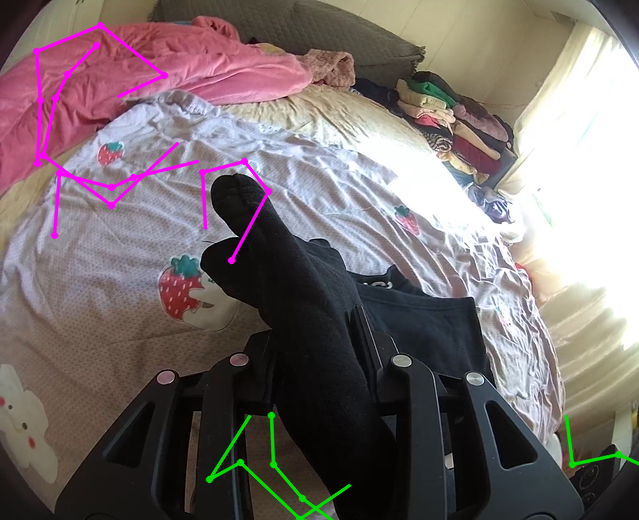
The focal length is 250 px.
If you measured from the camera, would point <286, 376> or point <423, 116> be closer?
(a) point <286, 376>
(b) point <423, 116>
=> a
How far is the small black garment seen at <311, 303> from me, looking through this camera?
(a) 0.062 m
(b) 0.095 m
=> b
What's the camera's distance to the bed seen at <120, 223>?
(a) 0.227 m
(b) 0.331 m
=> a
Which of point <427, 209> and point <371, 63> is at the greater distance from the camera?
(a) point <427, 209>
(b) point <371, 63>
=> b
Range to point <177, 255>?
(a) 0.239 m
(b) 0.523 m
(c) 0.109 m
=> a
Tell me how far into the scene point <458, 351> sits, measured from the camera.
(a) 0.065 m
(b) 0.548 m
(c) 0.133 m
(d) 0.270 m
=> d
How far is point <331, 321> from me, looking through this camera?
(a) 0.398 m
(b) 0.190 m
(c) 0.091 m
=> c
